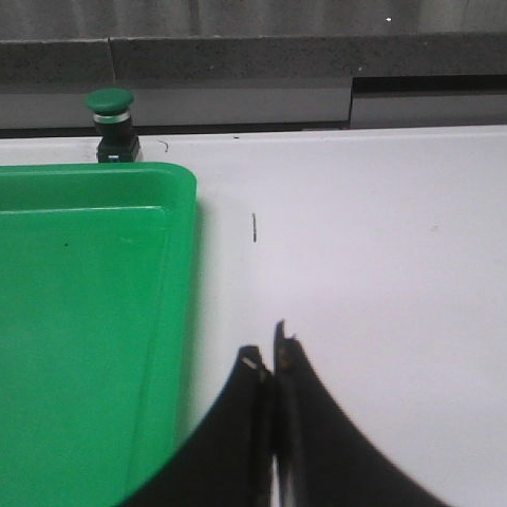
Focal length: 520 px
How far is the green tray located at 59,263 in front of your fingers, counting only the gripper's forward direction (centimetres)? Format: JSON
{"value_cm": 22.8}

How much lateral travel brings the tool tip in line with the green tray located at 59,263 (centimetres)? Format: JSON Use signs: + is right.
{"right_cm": -14.2}

